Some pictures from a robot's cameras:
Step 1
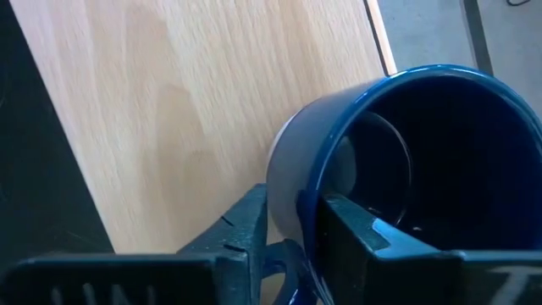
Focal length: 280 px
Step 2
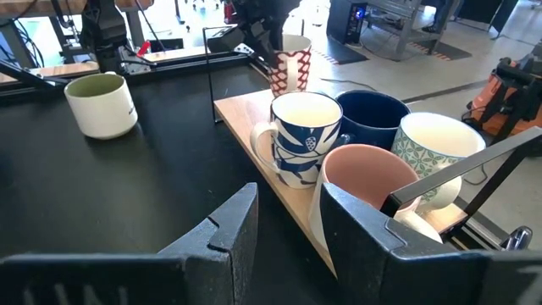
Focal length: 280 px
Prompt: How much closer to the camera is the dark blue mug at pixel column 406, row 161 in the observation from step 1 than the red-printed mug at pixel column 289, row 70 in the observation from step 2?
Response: 29.6 centimetres

